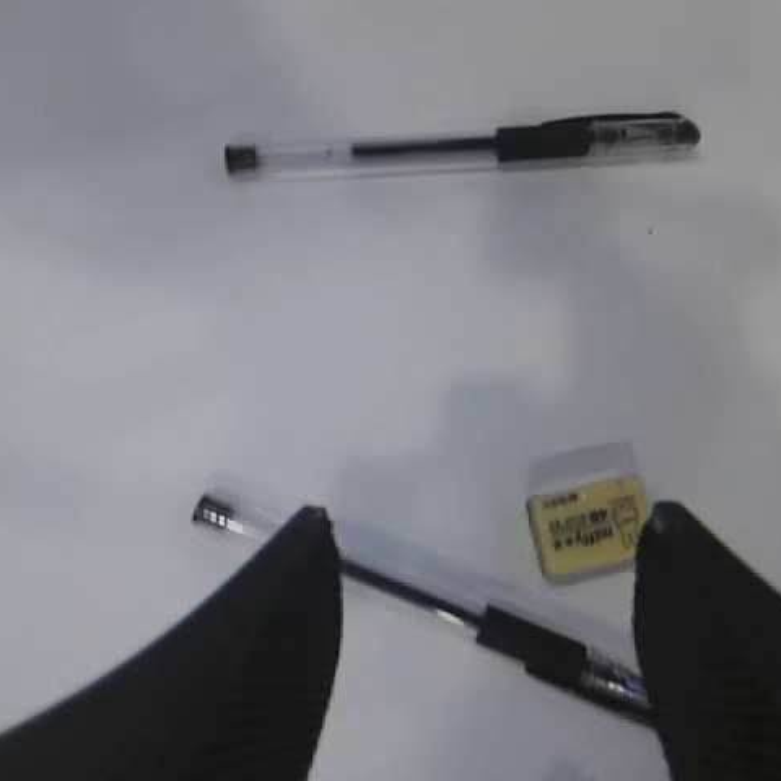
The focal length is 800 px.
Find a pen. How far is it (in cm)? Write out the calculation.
Pixel: (596, 137)
Endpoints: (225, 162), (699, 130)
Size in pixels = sqrt((699 - 225)^2 + (162 - 130)^2) = 475 px
True size: about 15.3 cm
Depth = focal length * true size / size in pixels = 800 * 15.3 / 475 = 25.8 cm
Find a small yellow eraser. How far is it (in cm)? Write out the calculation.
Pixel: (584, 527)
Endpoints: (581, 485), (601, 569)
Size in pixels = sqrt((601 - 581)^2 + (569 - 485)^2) = 86 px
True size: about 2.4 cm
Depth = focal length * true size / size in pixels = 800 * 2.4 / 86 = 22.3 cm
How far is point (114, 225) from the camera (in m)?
0.235
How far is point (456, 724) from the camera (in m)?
0.218
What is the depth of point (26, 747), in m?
0.063
